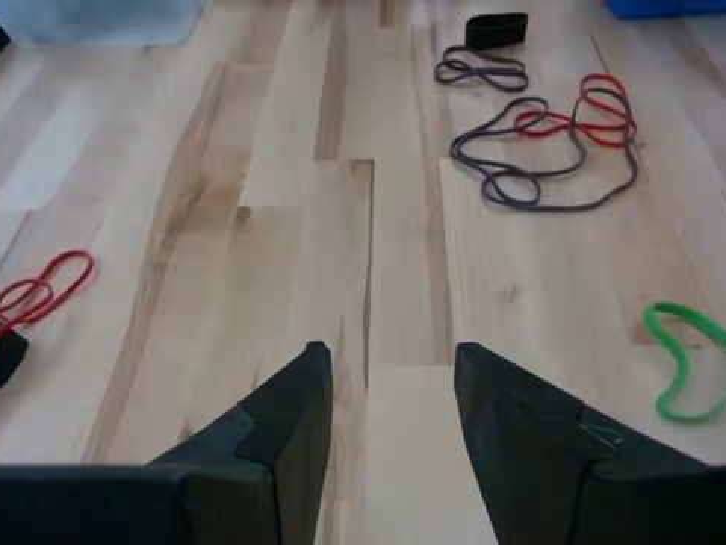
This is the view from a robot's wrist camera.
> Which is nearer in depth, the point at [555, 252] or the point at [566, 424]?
The point at [566, 424]
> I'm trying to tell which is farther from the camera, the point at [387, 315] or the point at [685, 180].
The point at [685, 180]
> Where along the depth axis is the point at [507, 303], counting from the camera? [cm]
26.3 centimetres
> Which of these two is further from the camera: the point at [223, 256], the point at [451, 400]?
The point at [223, 256]
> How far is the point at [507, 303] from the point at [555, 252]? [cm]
4.8 centimetres
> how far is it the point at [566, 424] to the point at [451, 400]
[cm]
16.9 centimetres
